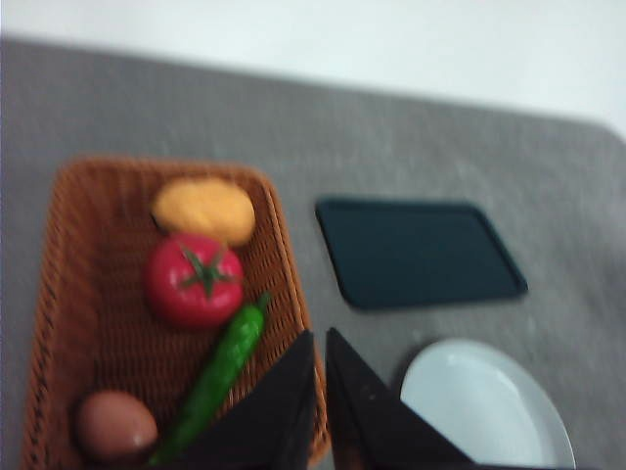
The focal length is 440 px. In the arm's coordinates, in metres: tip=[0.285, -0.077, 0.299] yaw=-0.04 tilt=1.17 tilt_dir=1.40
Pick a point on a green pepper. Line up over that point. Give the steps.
Green pepper: at (242, 335)
Spot straight below the gripper: below the picture
Offset right in the picture ≈ -0.002 m
Offset up in the picture ≈ 0.139 m
Picture right, in the arm's axes = (cos(yaw), sin(yaw)) = (cos(-0.04), sin(-0.04)) = (0.999, -0.040)
Picture up, in the arm's axes = (-sin(yaw), cos(yaw)) = (0.040, 0.999)
Move = offset right × picture right + offset up × picture up = -0.002 × (0.999, -0.040) + 0.139 × (0.040, 0.999) = (0.004, 0.139) m
Target = tip + move = (0.285, -0.077) + (0.004, 0.139) = (0.289, 0.062) m
Distance to move = √(0.004² + 0.139²) = 0.139 m
Already lined up (within 0.02 m)? 0.139 ≥ 0.02, so no
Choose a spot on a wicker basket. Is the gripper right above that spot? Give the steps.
Wicker basket: at (99, 338)
Spot straight below the gripper: below the picture
Offset right in the picture ≈ -0.112 m
Offset up in the picture ≈ 0.135 m
Picture right, in the arm's axes = (cos(yaw), sin(yaw)) = (cos(-0.04), sin(-0.04)) = (0.999, -0.040)
Picture up, in the arm's axes = (-sin(yaw), cos(yaw)) = (0.040, 0.999)
Move = offset right × picture right + offset up × picture up = -0.112 × (0.999, -0.040) + 0.135 × (0.040, 0.999) = (-0.106, 0.139) m
Target = tip + move = (0.285, -0.077) + (-0.106, 0.139) = (0.179, 0.062) m
Distance to move = √((-0.106)² + 0.139²) = 0.175 m
Lined up (within 0.02 m)? 0.175 ≥ 0.02, so no
